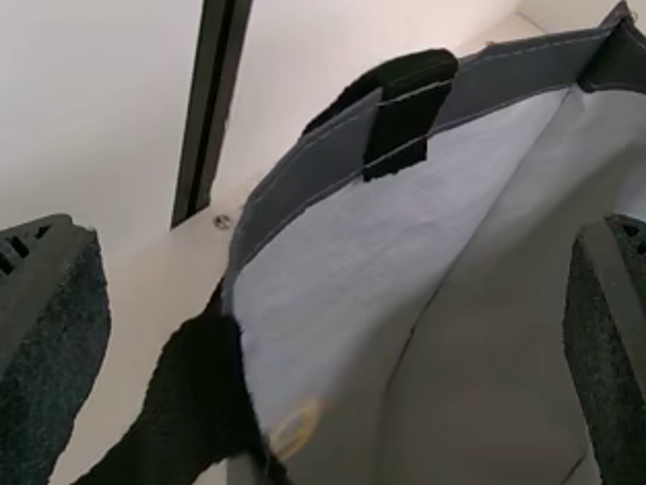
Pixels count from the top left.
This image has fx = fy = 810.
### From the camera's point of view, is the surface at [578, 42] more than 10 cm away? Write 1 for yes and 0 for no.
1

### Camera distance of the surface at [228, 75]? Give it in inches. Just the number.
20.9

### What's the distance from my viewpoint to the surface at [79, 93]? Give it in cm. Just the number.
43.7

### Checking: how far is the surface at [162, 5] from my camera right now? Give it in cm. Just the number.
43.1

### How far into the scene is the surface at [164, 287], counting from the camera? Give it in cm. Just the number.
59.2

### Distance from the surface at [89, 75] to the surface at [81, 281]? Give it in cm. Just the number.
34.1

